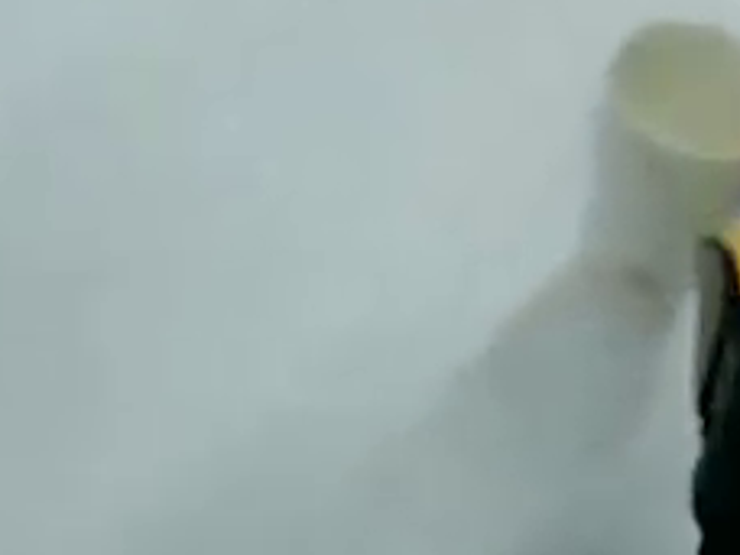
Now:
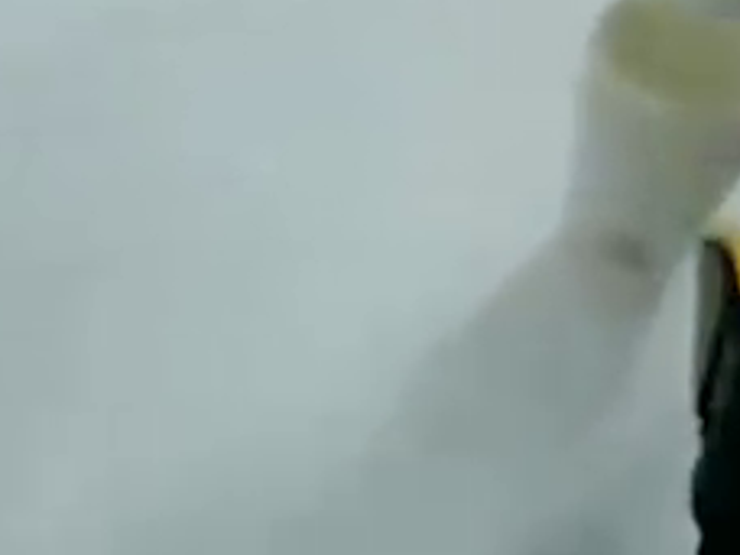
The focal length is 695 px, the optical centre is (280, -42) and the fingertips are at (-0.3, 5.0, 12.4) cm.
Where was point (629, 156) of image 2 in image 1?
[645, 192]
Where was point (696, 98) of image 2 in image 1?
[710, 139]
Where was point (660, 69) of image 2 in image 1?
[675, 109]
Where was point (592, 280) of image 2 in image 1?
[607, 307]
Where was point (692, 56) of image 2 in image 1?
[706, 97]
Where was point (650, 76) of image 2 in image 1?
[666, 115]
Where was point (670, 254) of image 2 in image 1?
[682, 280]
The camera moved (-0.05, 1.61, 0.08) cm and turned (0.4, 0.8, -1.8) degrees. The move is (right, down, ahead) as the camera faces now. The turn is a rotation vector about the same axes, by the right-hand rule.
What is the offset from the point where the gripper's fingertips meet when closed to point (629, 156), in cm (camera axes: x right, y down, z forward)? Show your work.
Same point in image 1: (645, 192)
Lens distortion: too large to triangulate
Depth by eye ≈ 19.4 cm
Right of the camera ≈ 11.1 cm
Down from the camera ≈ 6.3 cm
From the fingertips = (right, down, depth) − fingertips = (11.1, 6.3, 19.4) − (-0.3, 5.0, 12.4) = (11.4, 1.3, 7.0) cm
Between the fingers? no
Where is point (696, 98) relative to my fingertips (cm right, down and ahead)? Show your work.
Same point in image 1: (710, 139)
Lens distortion: too large to triangulate
Depth by eye ≈ 17.7 cm
Right of the camera ≈ 12.4 cm
Down from the camera ≈ 4.2 cm
From the fingertips = (right, down, depth) − fingertips = (12.4, 4.2, 17.7) − (-0.3, 5.0, 12.4) = (12.7, -0.8, 5.3) cm
Between the fingers? no
